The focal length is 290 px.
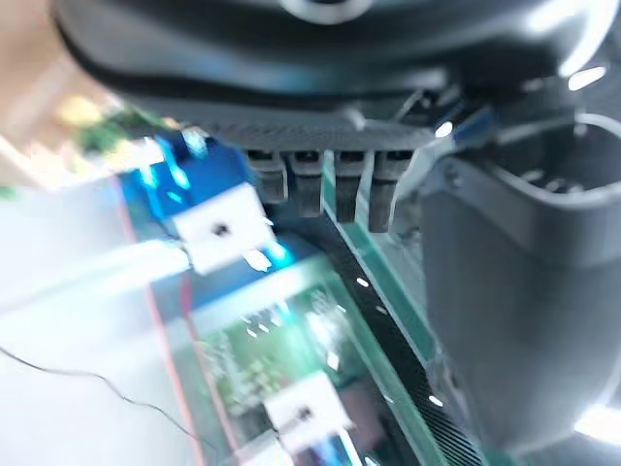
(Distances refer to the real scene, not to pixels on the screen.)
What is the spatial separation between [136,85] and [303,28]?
0.101 ft

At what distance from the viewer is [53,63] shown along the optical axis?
1.034 feet

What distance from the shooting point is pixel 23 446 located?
1.012m

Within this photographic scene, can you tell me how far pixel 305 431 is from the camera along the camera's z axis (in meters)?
1.355

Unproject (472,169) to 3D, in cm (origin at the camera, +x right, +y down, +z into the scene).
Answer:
(3.0, -1.5, 6.1)

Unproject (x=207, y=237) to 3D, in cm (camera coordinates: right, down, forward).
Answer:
(-50.6, -2.2, 127.5)

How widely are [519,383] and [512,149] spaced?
54mm

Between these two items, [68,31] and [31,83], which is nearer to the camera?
[68,31]

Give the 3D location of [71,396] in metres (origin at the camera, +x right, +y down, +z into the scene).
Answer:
(-1.152, 0.700, 1.349)

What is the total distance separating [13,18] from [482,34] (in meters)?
0.519

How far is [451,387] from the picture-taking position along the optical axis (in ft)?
0.291

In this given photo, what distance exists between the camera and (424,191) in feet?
0.247

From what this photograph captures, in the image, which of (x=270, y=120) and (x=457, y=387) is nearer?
(x=270, y=120)

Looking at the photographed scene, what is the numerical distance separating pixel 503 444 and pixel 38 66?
1.573 ft

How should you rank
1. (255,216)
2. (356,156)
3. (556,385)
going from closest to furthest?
(556,385) → (356,156) → (255,216)

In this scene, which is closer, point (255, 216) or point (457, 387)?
point (457, 387)

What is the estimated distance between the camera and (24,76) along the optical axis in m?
0.299

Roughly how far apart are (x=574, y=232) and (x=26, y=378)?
1.723 metres

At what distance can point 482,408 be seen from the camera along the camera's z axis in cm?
8.1

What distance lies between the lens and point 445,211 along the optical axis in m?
0.071

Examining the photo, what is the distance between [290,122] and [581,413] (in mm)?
99

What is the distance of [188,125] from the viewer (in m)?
0.068

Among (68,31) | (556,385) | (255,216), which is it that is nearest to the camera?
(68,31)
